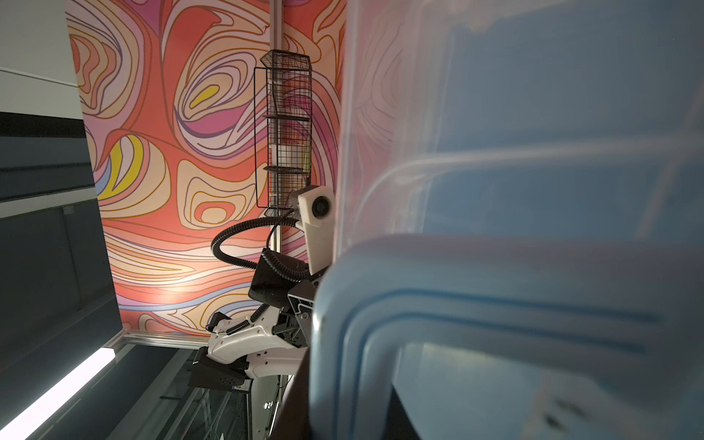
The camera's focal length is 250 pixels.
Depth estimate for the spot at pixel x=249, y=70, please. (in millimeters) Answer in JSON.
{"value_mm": 678}
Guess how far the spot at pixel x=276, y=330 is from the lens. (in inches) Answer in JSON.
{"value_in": 15}
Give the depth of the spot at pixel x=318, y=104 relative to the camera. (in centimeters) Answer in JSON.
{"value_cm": 71}
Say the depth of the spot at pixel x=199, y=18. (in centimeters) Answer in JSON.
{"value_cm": 65}
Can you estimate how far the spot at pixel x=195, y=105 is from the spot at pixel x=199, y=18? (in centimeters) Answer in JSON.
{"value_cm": 21}
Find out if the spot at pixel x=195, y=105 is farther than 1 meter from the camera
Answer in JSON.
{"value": false}
